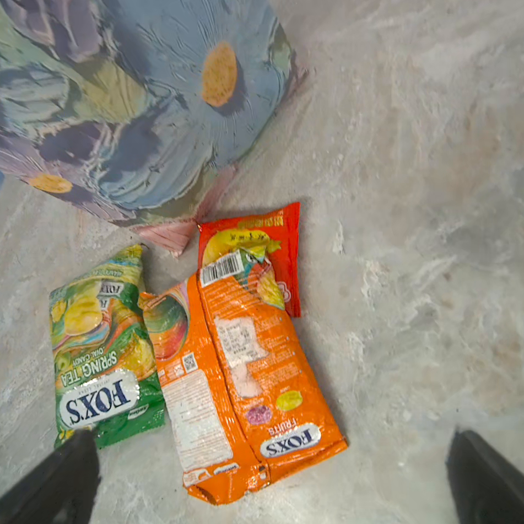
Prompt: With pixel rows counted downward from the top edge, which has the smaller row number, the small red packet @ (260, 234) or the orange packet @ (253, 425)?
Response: The small red packet.

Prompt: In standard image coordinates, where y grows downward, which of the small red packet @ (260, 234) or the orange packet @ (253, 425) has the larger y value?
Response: The orange packet.

